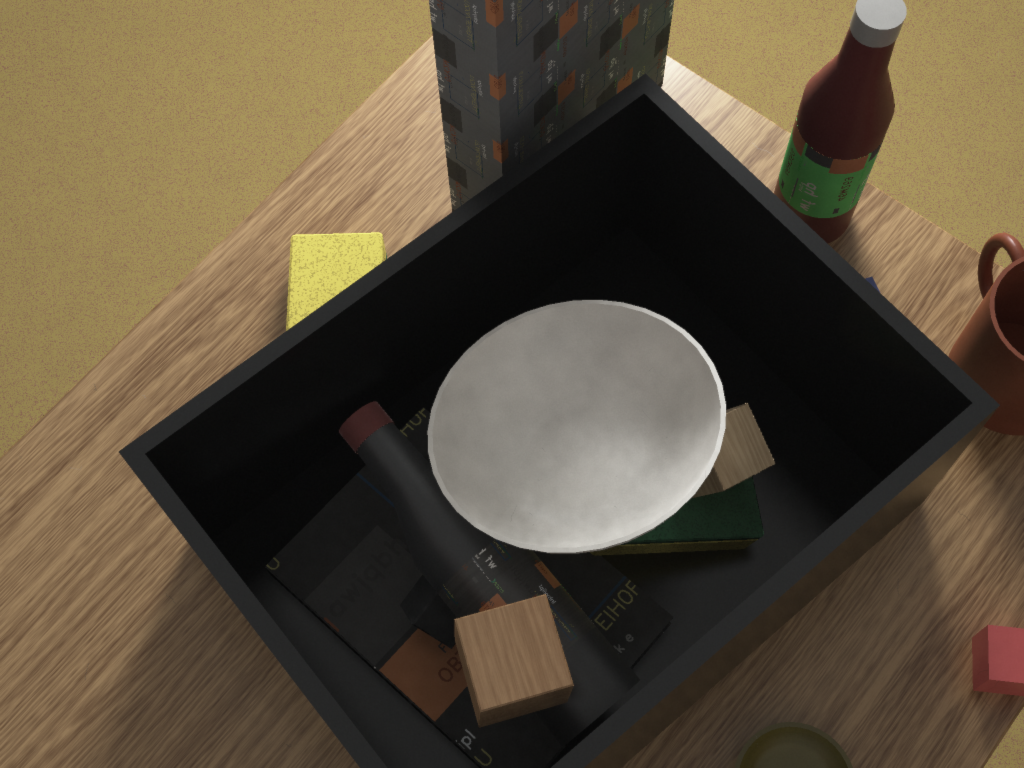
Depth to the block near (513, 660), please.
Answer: 726 mm
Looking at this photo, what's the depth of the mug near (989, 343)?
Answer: 885 mm
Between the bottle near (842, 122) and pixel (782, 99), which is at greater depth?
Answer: pixel (782, 99)
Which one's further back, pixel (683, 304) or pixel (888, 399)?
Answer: pixel (683, 304)
